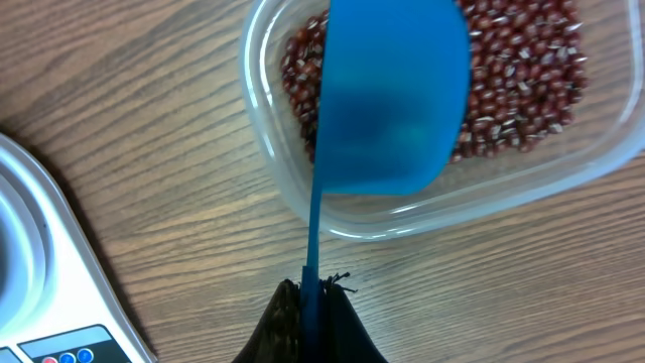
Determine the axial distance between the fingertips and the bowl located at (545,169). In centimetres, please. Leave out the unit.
6.0

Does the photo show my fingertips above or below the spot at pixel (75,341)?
Above.

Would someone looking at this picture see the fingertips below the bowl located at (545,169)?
Yes.

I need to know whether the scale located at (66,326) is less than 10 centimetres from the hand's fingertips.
No.

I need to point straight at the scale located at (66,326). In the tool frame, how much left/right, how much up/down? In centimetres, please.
left: 17.4, down: 11.1

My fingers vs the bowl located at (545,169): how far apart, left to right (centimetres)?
right: 9.9

